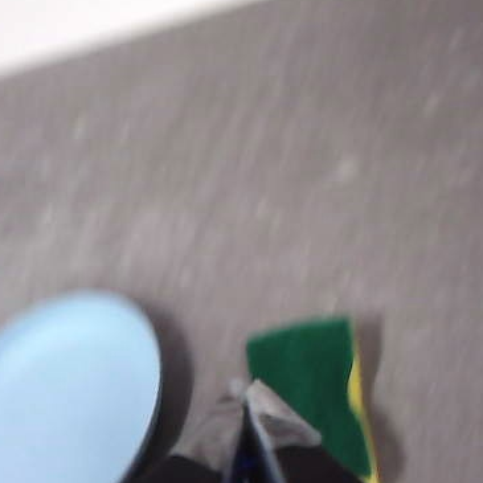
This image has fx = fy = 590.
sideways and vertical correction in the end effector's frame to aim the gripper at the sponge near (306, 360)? 3.5 centimetres to the right, 9.3 centimetres down
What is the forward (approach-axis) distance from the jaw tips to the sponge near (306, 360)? 19.0 centimetres
